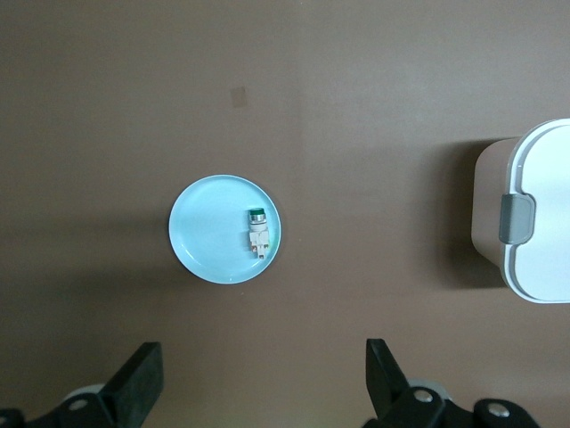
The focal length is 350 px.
### If both were equally far from the lens, would the grey latch block less of the view behind it than the blue plate at (208, 226)?
yes

### To tow the grey latch toward the nearer side edge of the picture, do you pull it right?
yes

### If each had a box made to fit it snugly and you swapped their boxes, which would rattle around loosely, the blue plate at (208, 226) or the grey latch?
the grey latch

### To tow the grey latch further from the centre of the photo, which side of it should the rope be tied to, left or right?
right

